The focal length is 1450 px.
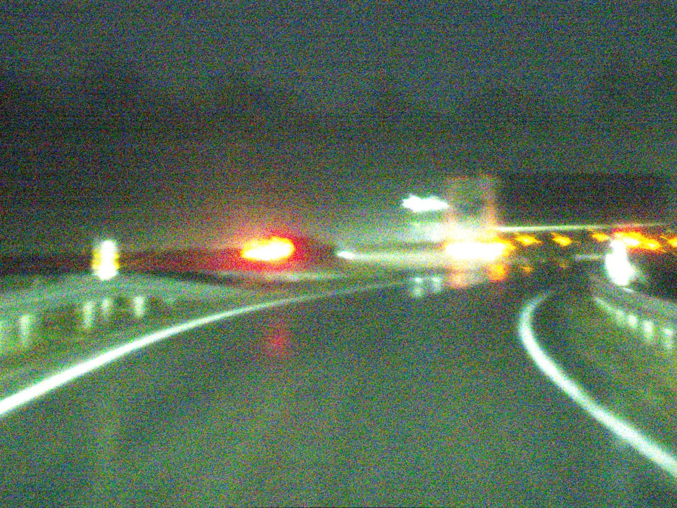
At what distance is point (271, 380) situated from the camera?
14196 millimetres

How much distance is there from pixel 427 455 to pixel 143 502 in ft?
8.10

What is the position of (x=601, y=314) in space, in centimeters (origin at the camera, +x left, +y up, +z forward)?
(-373, -85, 2056)

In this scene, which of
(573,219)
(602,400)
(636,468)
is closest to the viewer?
(636,468)

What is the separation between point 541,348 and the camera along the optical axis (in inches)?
719

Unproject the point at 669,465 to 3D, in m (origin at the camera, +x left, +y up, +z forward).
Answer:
(-2.19, -1.39, 9.61)

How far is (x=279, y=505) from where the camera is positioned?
806 cm

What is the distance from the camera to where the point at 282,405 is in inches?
483

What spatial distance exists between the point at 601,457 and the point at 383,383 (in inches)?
174

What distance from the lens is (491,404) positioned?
40.5 feet

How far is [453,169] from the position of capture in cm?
6274

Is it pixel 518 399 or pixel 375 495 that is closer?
pixel 375 495

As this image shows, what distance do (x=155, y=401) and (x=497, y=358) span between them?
5.56 m

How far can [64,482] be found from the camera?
28.3ft

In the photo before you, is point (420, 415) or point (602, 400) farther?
point (602, 400)

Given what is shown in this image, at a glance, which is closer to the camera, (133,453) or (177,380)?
(133,453)

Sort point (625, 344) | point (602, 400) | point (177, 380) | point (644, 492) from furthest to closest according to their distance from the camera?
point (625, 344) > point (177, 380) > point (602, 400) > point (644, 492)

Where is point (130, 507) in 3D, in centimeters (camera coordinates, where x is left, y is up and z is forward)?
(112, -135, 780)

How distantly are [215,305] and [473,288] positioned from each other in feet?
121

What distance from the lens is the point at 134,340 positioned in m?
18.1

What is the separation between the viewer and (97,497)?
801 cm

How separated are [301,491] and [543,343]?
11037 mm

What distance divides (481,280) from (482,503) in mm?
54314
